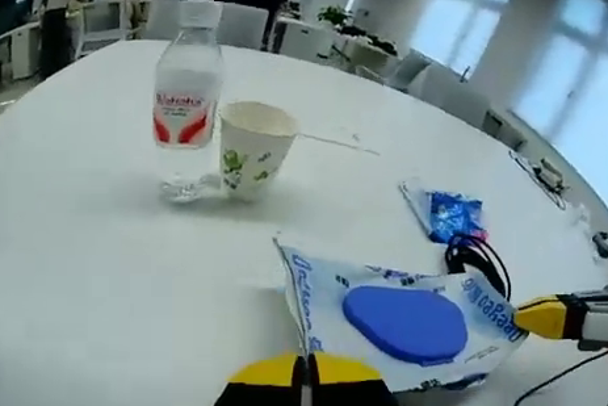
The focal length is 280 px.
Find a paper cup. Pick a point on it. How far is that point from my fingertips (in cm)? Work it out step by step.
Where the fingertips would meet: pixel (300, 338), depth ≈ 12.4 cm
Paper cup: pixel (252, 149), depth ≈ 22.2 cm
Forward = object depth - fingertip depth = 22.2 - 12.4 = 9.8 cm
Right of the fingertips ≈ -4.2 cm
Down from the fingertips ≈ -11.8 cm
Distance = √(forward² + right² + down²) = √(9.8² + (-4.2)² + (-11.8)²) = 15.9 cm
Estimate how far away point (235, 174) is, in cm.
24.4
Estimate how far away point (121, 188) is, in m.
0.233
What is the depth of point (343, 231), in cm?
28.4
